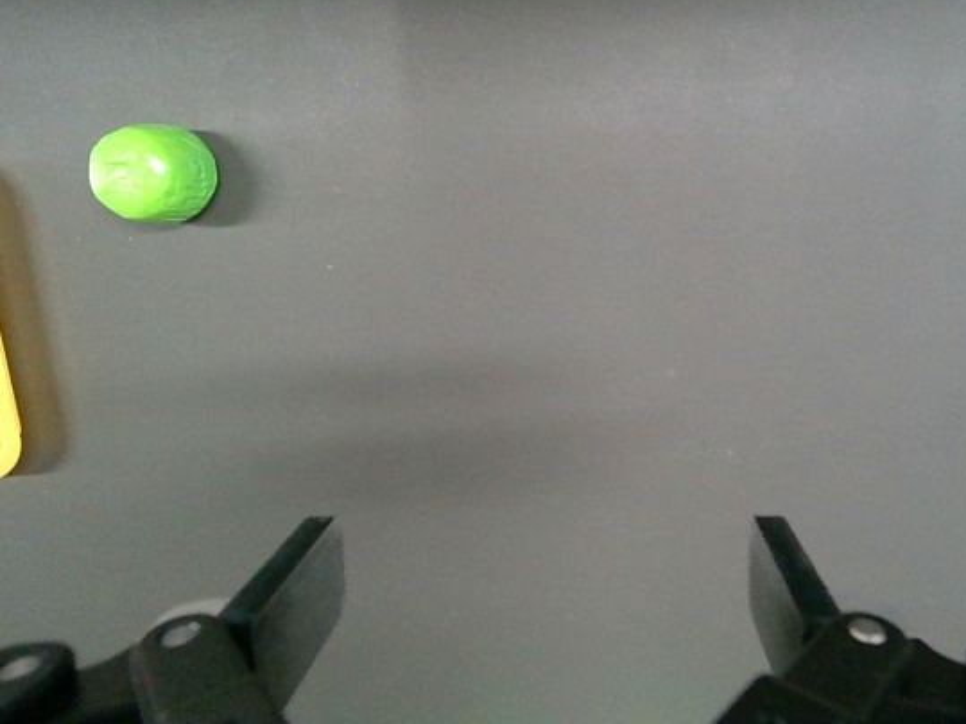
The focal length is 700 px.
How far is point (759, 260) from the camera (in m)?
0.563
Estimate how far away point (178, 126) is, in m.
0.544
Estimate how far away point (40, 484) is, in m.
0.601
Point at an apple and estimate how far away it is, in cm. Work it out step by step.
Pixel: (155, 174)
Endpoints: (154, 124), (154, 223)
Apparent size = 223 - 124 = 99 px
Real size ≈ 7.2 cm
Distance = focal length * real size / apparent size = 700 * 7.2 / 99 = 50.9 cm
